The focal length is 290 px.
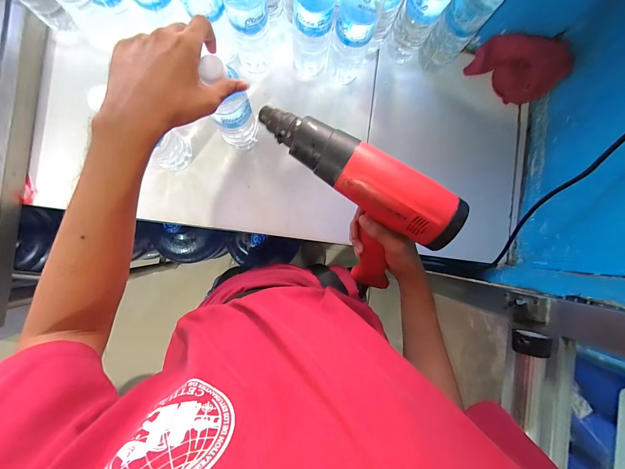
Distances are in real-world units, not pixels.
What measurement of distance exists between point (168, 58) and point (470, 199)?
569mm

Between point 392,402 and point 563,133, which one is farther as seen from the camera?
point 563,133

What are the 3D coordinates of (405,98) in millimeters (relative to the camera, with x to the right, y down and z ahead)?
(176, -257, 559)

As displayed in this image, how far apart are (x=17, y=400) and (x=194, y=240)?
0.78 meters

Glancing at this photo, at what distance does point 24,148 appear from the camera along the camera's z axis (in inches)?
19.44

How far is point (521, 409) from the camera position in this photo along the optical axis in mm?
382

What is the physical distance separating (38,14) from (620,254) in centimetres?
93.4

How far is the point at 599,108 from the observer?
43.5 centimetres

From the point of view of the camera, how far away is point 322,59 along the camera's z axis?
538 mm

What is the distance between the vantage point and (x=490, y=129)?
568 millimetres

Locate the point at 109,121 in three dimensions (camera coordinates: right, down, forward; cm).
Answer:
(-17.2, -9.6, 24.9)

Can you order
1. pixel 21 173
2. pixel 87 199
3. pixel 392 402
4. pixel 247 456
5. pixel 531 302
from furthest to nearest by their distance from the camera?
pixel 21 173 → pixel 531 302 → pixel 87 199 → pixel 392 402 → pixel 247 456

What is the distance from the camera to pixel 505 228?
1.836ft

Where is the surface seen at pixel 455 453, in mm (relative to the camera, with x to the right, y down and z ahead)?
(96, 147, 197)

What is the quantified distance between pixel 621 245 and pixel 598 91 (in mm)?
239

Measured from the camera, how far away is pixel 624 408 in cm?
30.5

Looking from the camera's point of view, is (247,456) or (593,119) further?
(593,119)

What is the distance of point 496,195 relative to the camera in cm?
57.9

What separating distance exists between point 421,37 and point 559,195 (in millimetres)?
346

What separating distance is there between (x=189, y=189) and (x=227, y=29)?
0.28m

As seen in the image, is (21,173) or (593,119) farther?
(21,173)

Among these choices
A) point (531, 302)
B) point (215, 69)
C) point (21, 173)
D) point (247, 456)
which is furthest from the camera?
point (21, 173)

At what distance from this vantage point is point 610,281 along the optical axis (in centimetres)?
35.9
